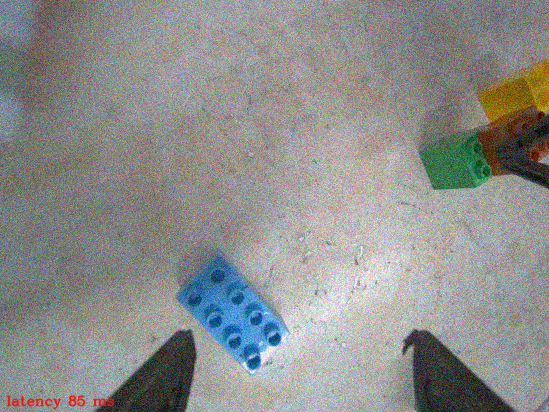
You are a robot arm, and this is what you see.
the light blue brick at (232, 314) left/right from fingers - left 0.035 m
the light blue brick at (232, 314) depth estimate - 0.153 m
